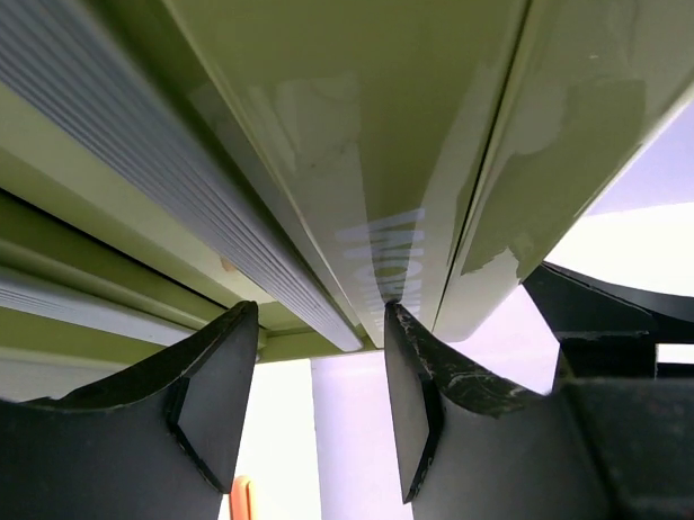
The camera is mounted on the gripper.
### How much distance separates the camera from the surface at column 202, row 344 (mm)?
About 101mm

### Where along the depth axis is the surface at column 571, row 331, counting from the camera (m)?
About 0.256m

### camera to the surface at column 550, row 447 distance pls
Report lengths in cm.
About 4.0cm

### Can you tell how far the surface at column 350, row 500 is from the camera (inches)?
About 28.7in

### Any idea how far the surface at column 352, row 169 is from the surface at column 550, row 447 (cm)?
About 4.4cm

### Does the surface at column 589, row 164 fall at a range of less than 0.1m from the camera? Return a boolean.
True

